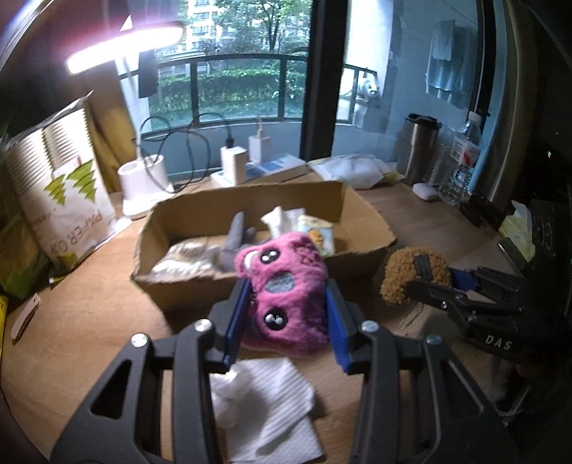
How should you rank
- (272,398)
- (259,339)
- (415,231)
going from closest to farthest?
1. (259,339)
2. (272,398)
3. (415,231)

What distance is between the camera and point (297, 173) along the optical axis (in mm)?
443

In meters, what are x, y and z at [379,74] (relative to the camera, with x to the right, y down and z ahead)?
(0.927, -1.521, 1.577)

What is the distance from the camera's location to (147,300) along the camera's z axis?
8.12 inches

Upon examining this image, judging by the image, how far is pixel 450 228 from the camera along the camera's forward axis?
33.7 cm

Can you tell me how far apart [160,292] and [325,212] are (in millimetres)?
239

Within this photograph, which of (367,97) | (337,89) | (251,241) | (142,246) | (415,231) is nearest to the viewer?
(142,246)

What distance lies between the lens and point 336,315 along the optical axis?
8.5 cm

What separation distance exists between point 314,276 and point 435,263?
12.9 cm

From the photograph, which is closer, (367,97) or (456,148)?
(456,148)

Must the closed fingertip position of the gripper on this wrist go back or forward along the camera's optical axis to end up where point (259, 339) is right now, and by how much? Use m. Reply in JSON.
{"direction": "back", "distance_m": 0.032}

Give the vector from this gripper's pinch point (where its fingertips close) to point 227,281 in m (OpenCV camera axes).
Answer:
(-0.046, 0.007, 0.040)

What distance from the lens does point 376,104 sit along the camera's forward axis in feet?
5.929

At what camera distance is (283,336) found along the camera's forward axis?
3.73 inches

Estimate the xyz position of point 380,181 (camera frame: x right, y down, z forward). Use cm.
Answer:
(21.1, -10.5, 43.6)

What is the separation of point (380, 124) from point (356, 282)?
228.0cm

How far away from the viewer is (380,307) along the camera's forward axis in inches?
8.72

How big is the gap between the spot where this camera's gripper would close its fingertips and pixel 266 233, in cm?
17.3

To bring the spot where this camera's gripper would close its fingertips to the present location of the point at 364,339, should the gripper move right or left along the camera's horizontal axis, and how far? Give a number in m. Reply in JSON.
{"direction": "right", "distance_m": 0.030}

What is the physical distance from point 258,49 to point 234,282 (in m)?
0.538

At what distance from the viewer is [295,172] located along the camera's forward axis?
1.442 ft

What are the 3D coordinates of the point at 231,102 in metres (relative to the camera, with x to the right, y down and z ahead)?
(-0.132, -0.322, 0.471)

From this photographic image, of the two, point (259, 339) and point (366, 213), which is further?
point (366, 213)

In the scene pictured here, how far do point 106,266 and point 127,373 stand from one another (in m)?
0.270

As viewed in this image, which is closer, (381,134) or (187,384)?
(187,384)

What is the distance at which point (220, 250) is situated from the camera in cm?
22.8

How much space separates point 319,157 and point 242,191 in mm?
361
